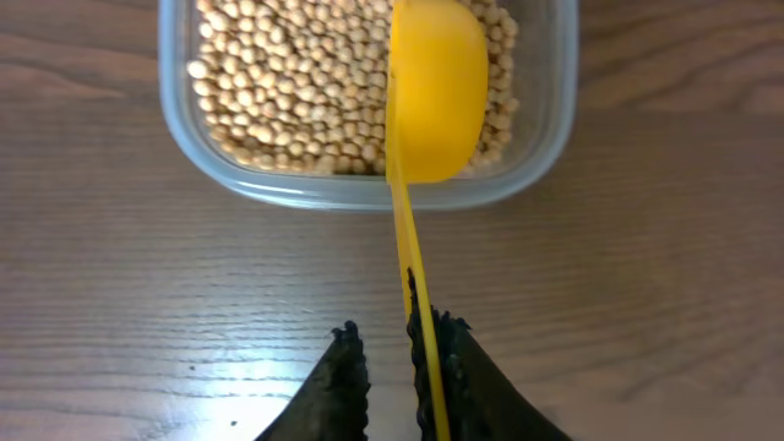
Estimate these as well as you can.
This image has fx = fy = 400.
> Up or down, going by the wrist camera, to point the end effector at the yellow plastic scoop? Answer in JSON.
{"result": "up"}
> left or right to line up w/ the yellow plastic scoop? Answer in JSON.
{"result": "right"}
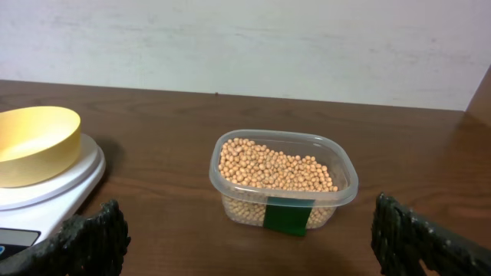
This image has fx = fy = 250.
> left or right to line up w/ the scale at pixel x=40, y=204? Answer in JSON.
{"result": "left"}
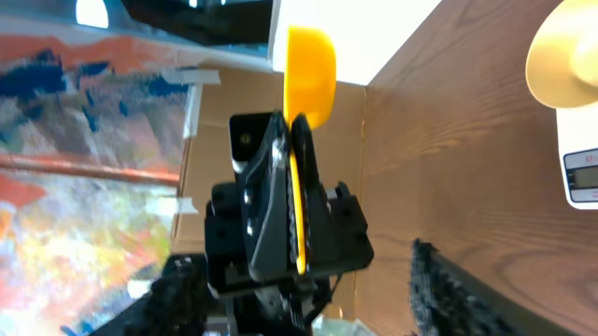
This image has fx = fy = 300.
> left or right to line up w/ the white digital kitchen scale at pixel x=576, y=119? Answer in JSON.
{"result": "right"}
